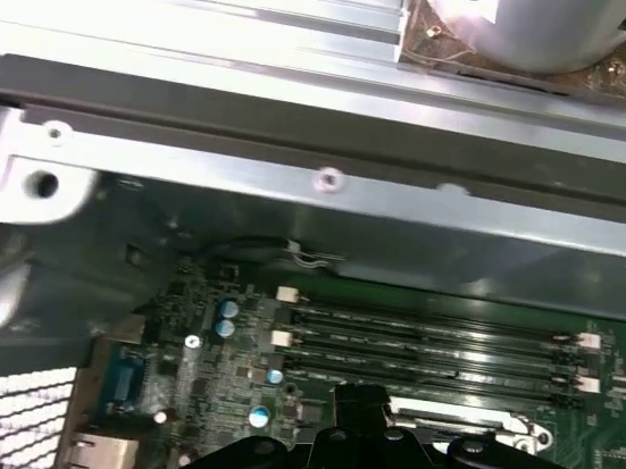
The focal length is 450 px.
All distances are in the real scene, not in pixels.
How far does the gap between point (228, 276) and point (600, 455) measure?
204 millimetres

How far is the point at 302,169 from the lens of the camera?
0.273ft

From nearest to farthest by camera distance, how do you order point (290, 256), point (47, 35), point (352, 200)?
point (352, 200)
point (290, 256)
point (47, 35)

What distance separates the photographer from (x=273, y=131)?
85mm

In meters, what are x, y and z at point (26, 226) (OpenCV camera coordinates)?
(-0.056, -0.002, 0.089)

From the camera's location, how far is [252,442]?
108 mm

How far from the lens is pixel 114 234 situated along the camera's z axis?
125 millimetres

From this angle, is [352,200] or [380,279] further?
[380,279]

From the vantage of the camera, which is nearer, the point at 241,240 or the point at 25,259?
the point at 25,259

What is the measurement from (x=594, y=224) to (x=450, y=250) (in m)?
0.075

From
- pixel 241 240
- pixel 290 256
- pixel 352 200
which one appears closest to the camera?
pixel 352 200

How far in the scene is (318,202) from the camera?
82mm

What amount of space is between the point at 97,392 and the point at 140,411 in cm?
2.4

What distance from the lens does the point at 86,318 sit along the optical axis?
140 mm

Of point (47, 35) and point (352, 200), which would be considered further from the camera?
point (47, 35)

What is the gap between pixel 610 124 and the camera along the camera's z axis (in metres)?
0.280

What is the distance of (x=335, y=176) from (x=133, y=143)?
3.8cm

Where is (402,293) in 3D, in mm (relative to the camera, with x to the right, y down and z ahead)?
(46, 30, 228)

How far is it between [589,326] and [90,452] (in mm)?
241

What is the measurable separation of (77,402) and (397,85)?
234 mm

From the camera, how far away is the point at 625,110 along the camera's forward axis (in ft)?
0.928

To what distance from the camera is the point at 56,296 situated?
0.114 metres

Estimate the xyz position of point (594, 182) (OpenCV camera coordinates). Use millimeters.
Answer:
(54, -10, 83)
